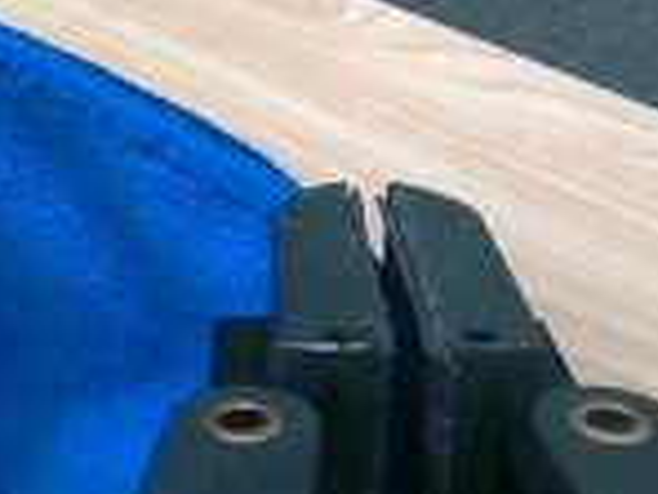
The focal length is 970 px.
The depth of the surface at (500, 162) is 34.4 centimeters.
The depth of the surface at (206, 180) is 11.0 centimeters.
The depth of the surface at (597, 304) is 30.3 centimeters.
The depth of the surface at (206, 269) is 11.0 centimeters.
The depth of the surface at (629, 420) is 7.0 centimeters.
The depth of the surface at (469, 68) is 37.6 centimeters.
